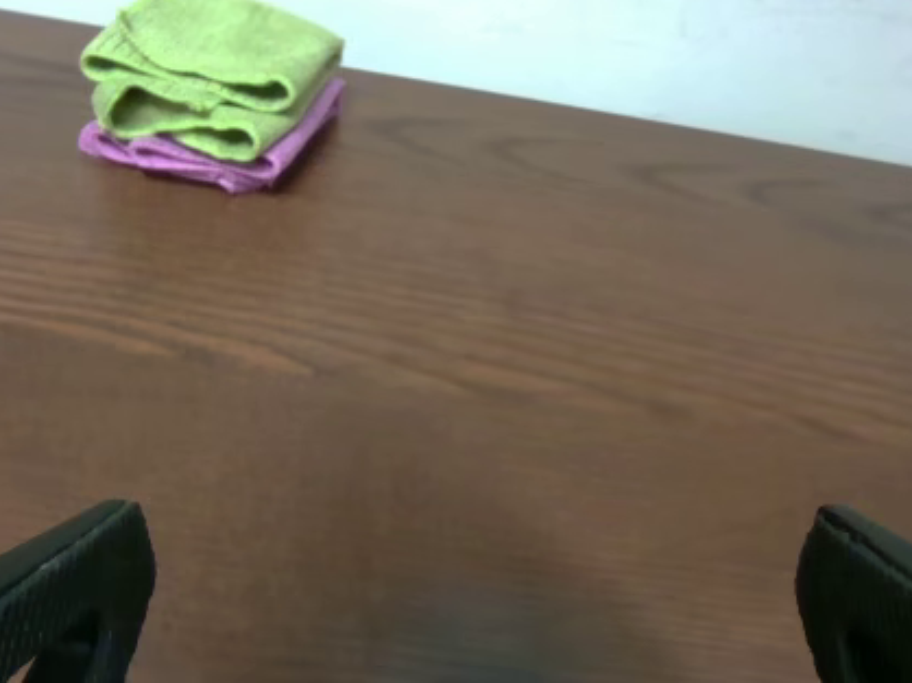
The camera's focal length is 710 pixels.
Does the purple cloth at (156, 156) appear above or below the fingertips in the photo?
The purple cloth at (156, 156) appears above the fingertips in the photo.
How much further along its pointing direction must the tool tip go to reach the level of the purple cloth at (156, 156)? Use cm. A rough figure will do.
Still 33cm.
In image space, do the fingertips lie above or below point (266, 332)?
The fingertips appear below point (266, 332) in the photo.
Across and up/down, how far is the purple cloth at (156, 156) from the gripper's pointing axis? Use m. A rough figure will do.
The gripper should go 0.18m to the left and 0.04m down.
